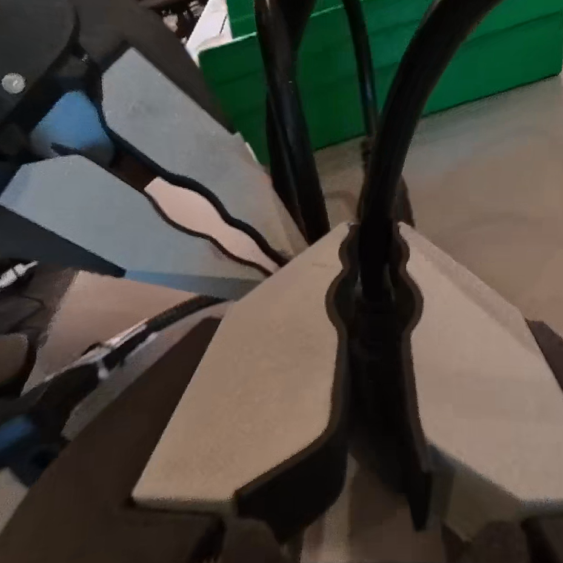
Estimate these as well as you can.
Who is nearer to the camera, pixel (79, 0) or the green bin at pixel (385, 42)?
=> pixel (79, 0)
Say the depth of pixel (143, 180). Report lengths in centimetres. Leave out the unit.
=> 21.1
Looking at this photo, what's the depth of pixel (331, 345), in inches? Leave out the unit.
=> 3.5
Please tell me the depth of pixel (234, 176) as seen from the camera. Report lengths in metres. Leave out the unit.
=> 0.172
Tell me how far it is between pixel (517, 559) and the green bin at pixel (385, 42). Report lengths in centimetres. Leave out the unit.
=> 36.5
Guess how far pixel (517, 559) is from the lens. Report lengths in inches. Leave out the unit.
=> 2.1
